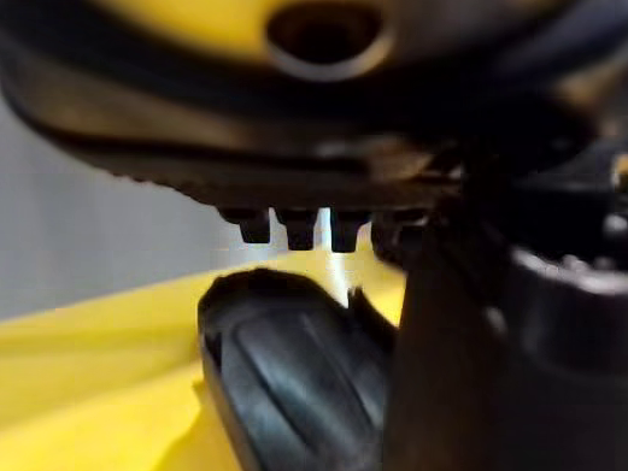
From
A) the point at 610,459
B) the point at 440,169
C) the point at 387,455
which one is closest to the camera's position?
the point at 610,459

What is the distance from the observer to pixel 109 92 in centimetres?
4.8

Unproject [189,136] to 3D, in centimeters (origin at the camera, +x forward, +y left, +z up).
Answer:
(5.6, 1.9, 1.5)

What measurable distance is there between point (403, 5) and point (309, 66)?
1.2 cm

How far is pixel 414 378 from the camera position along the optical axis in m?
0.061

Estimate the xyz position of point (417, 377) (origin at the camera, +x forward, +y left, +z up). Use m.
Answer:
(0.060, -0.018, -0.024)

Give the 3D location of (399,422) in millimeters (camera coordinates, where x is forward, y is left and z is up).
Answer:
(61, -15, -33)

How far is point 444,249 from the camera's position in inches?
2.53

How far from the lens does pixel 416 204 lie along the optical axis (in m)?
0.080

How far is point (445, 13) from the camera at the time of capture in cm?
4.1

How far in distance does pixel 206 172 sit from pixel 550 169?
0.057 meters

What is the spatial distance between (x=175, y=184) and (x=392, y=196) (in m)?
0.044

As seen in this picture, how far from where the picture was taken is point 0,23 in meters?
0.039

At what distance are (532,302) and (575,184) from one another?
25 mm

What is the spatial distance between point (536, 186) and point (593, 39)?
0.066 feet

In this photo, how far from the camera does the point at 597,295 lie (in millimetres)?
39

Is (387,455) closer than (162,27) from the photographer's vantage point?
No

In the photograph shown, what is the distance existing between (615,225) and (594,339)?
0.029 meters

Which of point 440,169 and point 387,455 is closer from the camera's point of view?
point 440,169

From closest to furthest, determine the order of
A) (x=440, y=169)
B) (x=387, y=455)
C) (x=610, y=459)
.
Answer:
(x=610, y=459) → (x=440, y=169) → (x=387, y=455)

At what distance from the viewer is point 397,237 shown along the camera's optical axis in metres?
0.118

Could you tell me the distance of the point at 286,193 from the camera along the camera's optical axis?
0.077 m
